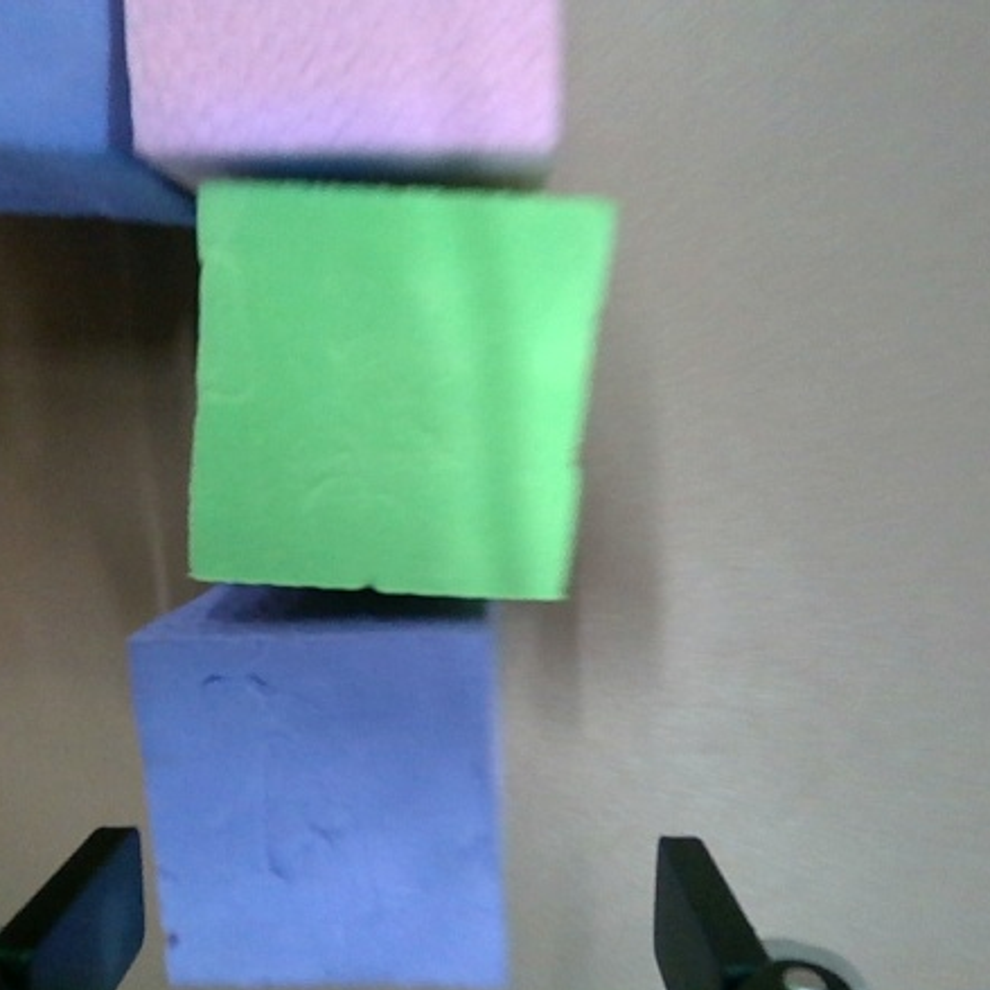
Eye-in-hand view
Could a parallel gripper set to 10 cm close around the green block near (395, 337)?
Yes.
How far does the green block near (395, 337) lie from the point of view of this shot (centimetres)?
About 12.3 cm from the camera.
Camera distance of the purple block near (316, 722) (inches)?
5.0 in or so.
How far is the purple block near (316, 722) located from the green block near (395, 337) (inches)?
They're about 2.2 in apart.
